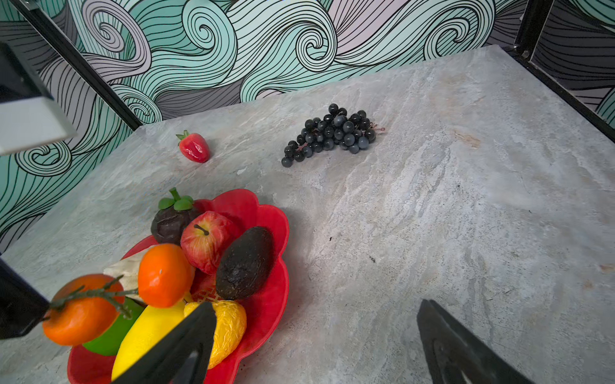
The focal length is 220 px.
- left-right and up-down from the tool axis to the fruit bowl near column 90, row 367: 228 mm to the left and 163 mm down.
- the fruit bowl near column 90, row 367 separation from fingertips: 287 mm.
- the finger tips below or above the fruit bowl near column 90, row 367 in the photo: Above.
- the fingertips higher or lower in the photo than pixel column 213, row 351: Higher.
